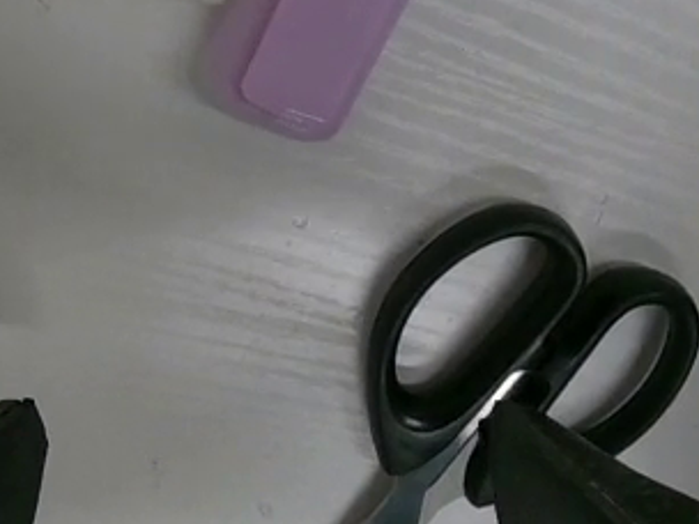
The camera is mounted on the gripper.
- Estimate how far from the lens the point at (467,125) is. Round it.
- 16 centimetres
- depth check: the point at (693,70) beyond the point at (695,442)? Answer yes or no.
- no
- how far is the point at (440,332) from the point at (467,125) in real life
Round it.
- 4 centimetres
- Estimate the distance from the camera to the point at (366,366). Round it.
- 17 centimetres
- Say which is more distant from the camera: the point at (440,332) or the point at (297,136).
- the point at (440,332)
- Taking depth into account, what's the distance between the point at (297,136) and the point at (693,70)? Round it.
- 7 centimetres
- i need the depth for the point at (100,265)
Round it.
- 16 centimetres
